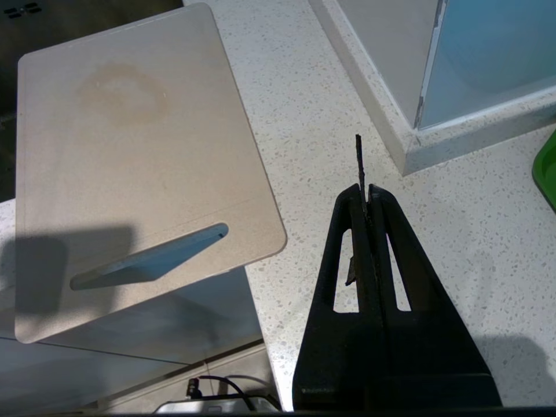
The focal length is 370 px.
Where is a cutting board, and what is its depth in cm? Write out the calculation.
Location: (132, 162)
Edge pixels: (15, 203), (249, 124)
Apparent size = sqrt((249 - 15)^2 + (203 - 124)^2) = 247 px
Actual size ≈ 24.8 cm
Distance from the camera = focal length * actual size / apparent size = 370 * 24.8 / 247 = 37.1 cm
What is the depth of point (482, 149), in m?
0.39
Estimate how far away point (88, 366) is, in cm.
69.1
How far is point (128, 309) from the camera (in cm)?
34.1
